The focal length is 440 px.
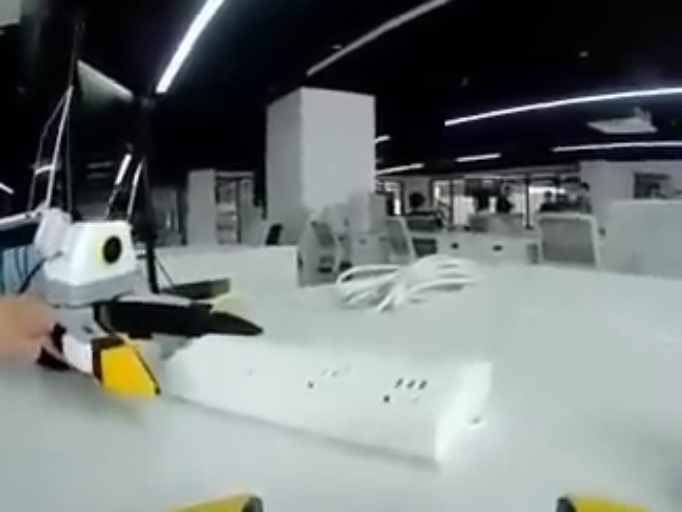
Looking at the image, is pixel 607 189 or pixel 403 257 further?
pixel 607 189

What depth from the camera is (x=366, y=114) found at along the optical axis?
16.683 feet

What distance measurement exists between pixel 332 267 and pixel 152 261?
303.3 centimetres

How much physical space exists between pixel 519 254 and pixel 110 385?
280.3 centimetres

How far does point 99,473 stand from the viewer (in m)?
0.186

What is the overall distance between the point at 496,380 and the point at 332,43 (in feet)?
14.603

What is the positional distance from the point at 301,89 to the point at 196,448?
510.4 centimetres

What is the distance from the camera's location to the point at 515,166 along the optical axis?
15.916 ft

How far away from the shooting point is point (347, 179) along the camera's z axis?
195.51 inches

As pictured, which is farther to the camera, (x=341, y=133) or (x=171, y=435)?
(x=341, y=133)

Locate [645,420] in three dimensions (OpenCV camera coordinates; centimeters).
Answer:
(17.2, 9.1, 19.6)

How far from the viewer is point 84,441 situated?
0.725 feet

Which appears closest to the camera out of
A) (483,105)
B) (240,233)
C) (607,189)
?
(607,189)

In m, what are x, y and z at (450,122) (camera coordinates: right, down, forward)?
(1.298, -1.682, 5.216)

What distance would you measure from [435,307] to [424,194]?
4.813 metres

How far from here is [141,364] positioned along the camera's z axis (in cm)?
26.8

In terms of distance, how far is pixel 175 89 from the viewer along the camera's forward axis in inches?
199.23

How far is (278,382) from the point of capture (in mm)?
246

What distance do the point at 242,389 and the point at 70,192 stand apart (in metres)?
0.928

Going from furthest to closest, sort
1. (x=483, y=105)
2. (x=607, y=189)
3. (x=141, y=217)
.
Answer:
1. (x=483, y=105)
2. (x=607, y=189)
3. (x=141, y=217)

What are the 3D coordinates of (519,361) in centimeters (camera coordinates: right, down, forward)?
(14.2, 8.4, 32.7)

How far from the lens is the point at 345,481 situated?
0.180m

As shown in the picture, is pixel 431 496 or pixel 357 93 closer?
pixel 431 496
